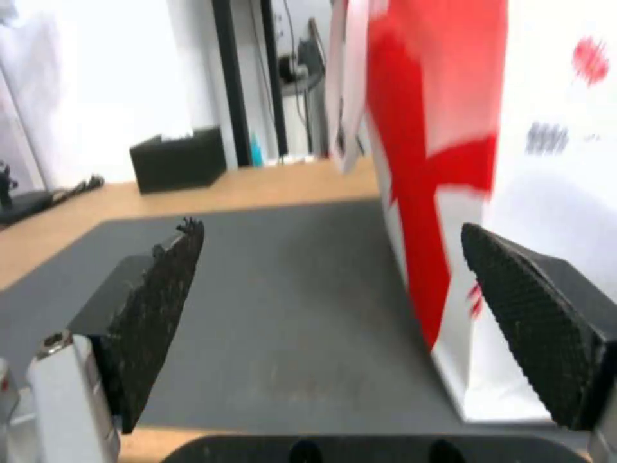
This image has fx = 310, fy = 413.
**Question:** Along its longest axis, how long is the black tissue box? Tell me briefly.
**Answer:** About 225 millimeters.

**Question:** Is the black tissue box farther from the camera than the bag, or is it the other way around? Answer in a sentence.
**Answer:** The black tissue box is the more distant one.

